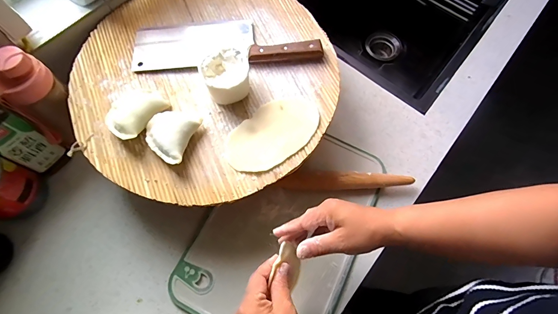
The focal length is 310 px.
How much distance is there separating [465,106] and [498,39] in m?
0.242

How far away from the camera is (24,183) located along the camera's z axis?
493 mm

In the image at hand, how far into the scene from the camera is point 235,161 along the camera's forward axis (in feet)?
1.470

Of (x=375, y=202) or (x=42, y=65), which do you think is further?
(x=375, y=202)

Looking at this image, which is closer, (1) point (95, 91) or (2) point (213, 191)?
(2) point (213, 191)

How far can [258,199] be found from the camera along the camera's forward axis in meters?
0.551

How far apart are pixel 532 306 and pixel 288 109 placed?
36.0 cm

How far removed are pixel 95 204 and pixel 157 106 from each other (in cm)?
23.0

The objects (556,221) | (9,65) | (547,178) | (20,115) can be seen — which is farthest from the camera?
(547,178)

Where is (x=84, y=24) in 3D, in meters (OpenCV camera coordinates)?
(-0.334, -0.228, 0.527)

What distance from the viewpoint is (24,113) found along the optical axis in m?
0.463

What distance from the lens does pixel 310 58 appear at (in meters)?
0.515

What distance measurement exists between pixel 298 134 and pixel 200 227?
24.4 cm

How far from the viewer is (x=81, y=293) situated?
1.671 feet

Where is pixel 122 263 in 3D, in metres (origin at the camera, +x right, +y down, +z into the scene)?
(-0.264, 0.179, 0.524)

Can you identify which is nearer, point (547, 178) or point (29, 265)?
point (29, 265)

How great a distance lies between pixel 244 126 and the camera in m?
0.469

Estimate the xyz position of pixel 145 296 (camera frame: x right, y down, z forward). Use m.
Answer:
(-0.216, 0.226, 0.504)

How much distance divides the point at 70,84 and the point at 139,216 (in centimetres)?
24.4

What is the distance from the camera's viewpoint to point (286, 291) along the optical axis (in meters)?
0.368

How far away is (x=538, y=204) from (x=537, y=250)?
50 mm

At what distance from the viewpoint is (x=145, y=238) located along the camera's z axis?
0.537 m

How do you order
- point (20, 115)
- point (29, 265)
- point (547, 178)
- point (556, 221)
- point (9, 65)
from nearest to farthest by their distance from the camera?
point (556, 221) < point (9, 65) < point (20, 115) < point (29, 265) < point (547, 178)
